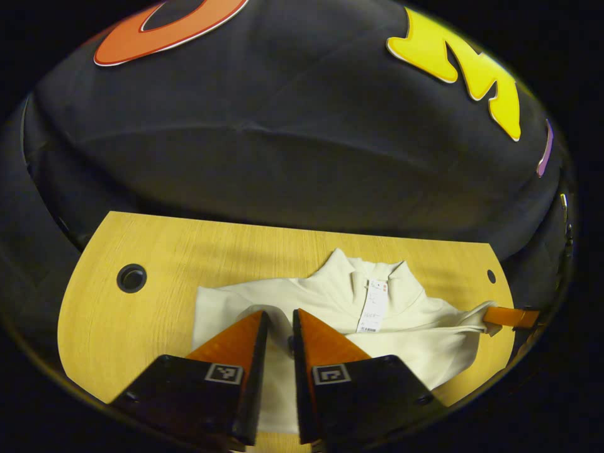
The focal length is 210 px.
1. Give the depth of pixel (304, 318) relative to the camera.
12.8 centimetres
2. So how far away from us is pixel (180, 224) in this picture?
27.7 centimetres
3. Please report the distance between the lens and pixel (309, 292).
23.5 centimetres
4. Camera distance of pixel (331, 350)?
8.7 centimetres
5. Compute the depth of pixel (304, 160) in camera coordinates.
24.7 centimetres
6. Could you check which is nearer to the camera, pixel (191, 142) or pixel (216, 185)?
pixel (191, 142)
